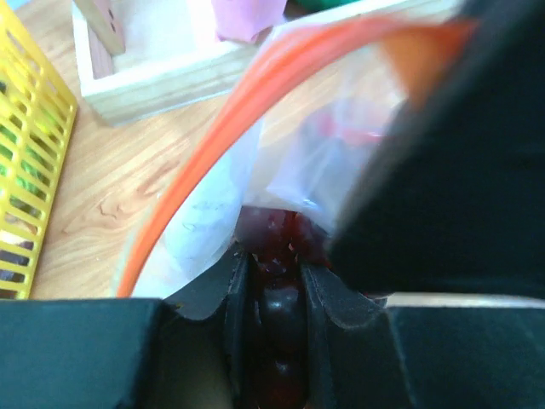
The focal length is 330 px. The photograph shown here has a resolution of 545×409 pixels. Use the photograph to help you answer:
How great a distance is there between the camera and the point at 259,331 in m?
0.104

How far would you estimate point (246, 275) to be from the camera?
0.352ft

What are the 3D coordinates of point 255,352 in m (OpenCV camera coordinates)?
(-0.007, 0.046, 0.104)

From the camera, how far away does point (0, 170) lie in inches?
10.30

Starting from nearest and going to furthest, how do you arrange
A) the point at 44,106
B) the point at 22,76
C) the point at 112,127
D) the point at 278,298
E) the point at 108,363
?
the point at 108,363 → the point at 278,298 → the point at 22,76 → the point at 44,106 → the point at 112,127

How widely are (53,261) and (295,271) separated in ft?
0.957

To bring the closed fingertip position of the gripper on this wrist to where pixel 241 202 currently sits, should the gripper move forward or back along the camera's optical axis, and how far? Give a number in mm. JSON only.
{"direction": "back", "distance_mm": 35}

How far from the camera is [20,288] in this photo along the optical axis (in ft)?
0.911

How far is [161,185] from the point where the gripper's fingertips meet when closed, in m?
0.215

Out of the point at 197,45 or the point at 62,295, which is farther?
the point at 197,45

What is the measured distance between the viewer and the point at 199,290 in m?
0.088

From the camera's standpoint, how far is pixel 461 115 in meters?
0.032

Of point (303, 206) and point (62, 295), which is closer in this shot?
point (303, 206)

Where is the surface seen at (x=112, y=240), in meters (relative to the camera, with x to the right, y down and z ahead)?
(-0.155, 0.031, 0.311)

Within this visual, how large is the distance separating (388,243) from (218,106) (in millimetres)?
337

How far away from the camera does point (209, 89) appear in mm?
347

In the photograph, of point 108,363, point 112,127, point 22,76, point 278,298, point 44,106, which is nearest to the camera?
point 108,363

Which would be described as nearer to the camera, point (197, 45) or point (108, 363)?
point (108, 363)

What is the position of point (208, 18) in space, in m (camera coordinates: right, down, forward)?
(-0.082, -0.222, 0.387)

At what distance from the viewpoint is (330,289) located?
0.092 m

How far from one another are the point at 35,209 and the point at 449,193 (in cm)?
35.6

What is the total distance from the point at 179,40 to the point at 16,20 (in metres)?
0.157

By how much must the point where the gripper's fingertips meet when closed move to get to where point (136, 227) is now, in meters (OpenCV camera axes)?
(-0.133, 0.001, 0.165)

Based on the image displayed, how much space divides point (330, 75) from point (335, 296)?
32.1cm

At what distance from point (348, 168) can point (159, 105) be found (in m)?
0.288

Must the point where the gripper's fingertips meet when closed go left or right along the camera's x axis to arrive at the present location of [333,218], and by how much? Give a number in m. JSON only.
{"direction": "right", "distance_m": 0.019}

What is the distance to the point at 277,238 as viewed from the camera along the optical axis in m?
0.114
